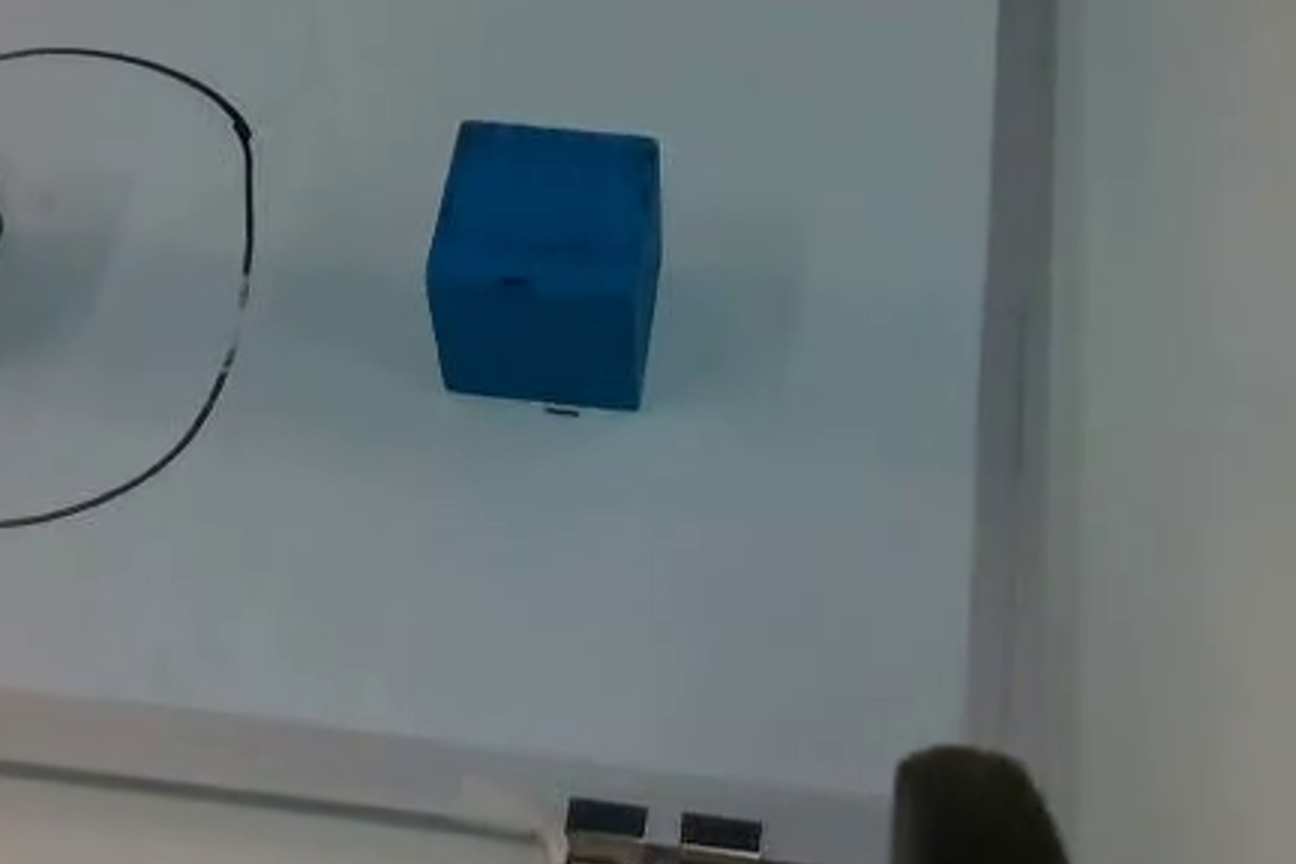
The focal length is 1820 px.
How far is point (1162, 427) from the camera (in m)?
0.451
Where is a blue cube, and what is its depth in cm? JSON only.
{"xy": [541, 262], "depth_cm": 41.9}
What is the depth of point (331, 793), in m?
0.404
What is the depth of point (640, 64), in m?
0.519
